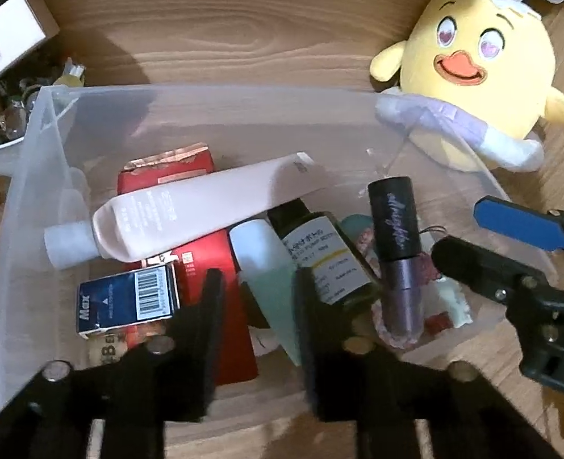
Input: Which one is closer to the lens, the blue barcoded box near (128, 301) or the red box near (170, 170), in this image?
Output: The blue barcoded box.
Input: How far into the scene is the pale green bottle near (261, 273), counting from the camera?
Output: 16 cm.
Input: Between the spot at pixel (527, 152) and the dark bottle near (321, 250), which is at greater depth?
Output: The spot at pixel (527, 152).
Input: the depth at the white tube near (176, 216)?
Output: 16 cm.
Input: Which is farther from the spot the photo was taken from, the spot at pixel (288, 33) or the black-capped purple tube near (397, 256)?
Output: The spot at pixel (288, 33).
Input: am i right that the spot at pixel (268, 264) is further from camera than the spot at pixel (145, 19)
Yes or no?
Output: No.
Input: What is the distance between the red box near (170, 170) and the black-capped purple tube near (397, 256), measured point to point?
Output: 13 cm.
